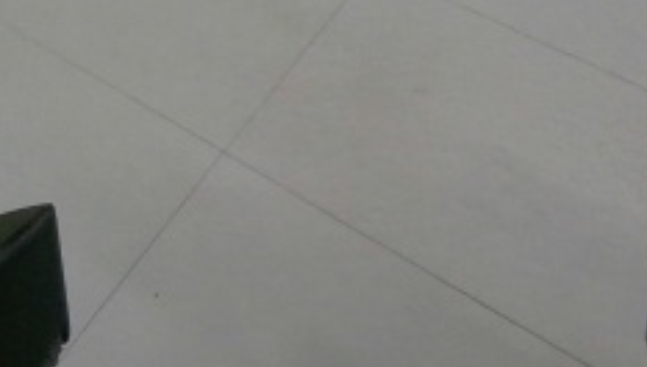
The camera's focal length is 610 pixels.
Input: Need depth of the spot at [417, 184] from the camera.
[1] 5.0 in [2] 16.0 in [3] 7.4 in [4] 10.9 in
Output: [3] 7.4 in
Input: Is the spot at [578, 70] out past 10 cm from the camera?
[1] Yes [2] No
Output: [1] Yes
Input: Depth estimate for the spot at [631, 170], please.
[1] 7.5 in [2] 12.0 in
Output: [1] 7.5 in
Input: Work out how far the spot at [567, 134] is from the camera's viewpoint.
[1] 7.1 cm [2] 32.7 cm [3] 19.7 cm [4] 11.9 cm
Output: [3] 19.7 cm
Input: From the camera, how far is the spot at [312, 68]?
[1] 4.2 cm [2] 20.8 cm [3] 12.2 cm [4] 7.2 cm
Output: [2] 20.8 cm
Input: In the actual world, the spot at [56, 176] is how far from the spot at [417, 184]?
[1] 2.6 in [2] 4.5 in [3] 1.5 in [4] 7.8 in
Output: [2] 4.5 in
